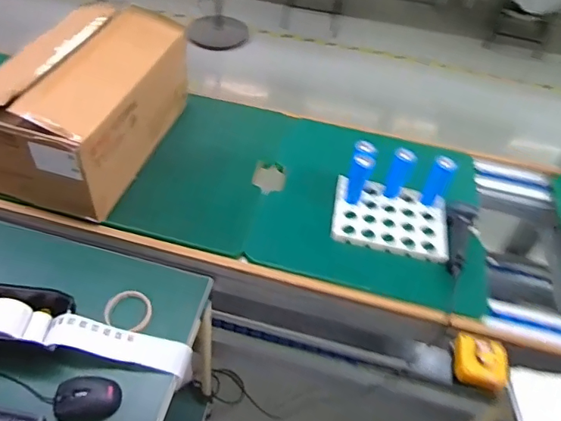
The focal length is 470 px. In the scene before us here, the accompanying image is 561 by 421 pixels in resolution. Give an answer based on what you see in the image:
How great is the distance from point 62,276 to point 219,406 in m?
0.808

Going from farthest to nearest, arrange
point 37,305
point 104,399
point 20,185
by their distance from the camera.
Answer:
point 20,185 → point 37,305 → point 104,399

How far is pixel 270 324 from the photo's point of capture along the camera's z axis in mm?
1291

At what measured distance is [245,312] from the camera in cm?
126.6

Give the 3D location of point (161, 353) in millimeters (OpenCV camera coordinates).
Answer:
(-219, 258, 871)

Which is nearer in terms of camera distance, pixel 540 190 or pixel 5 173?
pixel 5 173

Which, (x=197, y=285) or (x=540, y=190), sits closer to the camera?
(x=197, y=285)

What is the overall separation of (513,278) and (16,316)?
4.795ft

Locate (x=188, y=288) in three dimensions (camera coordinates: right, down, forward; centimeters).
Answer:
(-20.9, 17.1, 106.7)

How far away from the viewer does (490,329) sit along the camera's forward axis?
37.44 inches

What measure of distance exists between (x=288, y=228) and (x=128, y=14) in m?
0.634

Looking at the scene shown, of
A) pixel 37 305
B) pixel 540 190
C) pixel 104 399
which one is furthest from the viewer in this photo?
pixel 540 190

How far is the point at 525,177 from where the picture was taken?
132.0cm

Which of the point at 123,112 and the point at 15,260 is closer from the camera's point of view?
the point at 123,112

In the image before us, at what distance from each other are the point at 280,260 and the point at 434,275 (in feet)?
1.055

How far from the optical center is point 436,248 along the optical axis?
1.038 m

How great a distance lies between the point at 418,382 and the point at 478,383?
0.319 m

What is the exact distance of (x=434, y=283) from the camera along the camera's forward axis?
99.6 cm

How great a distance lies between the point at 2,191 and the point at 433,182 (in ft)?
3.162

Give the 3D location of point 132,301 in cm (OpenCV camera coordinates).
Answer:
(-29.7, 17.9, 94.3)

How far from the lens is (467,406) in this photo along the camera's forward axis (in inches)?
43.23

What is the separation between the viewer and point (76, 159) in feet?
2.816

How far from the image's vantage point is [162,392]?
2.735 feet
